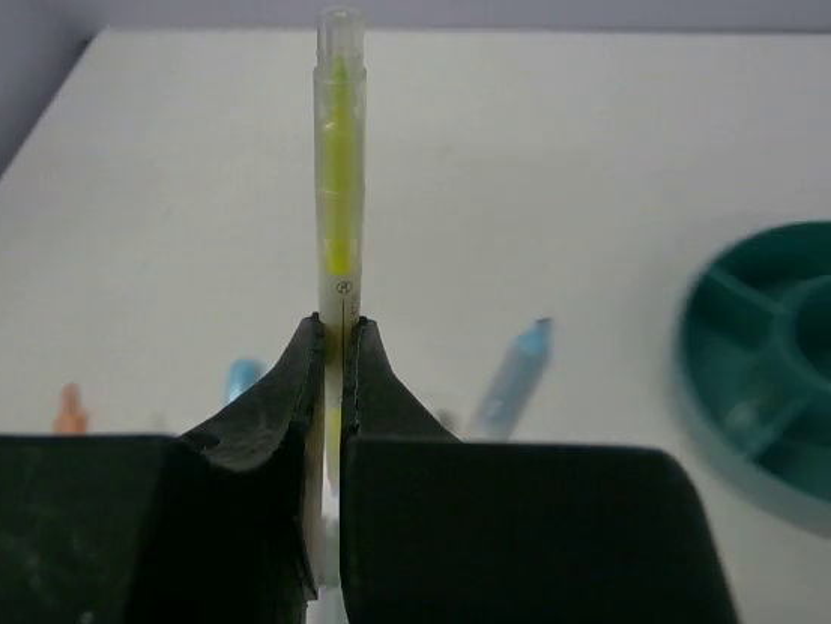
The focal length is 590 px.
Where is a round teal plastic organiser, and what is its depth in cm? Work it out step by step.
Location: (756, 324)
Opposite edges: (755, 235), (755, 498)
Size in the image = 498 - 235 = 263 px
Actual size ≈ 14.2 cm
Depth = focal length * actual size / size in the image = 590 * 14.2 / 263 = 31.9 cm
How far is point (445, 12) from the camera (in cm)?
59.2
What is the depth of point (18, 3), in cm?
79.2
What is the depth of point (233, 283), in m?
0.549
